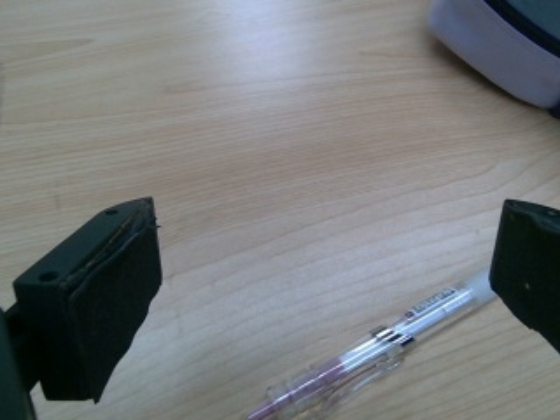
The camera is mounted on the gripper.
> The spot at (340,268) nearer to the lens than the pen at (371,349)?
Nope
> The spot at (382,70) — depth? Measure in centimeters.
Around 22.0 centimeters
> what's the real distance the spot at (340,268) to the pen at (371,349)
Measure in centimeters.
Around 3.6 centimeters
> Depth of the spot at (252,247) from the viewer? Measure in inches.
Around 6.4 inches
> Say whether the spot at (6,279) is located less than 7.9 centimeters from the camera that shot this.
Nope
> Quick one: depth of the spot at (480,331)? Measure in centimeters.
Around 14.8 centimeters
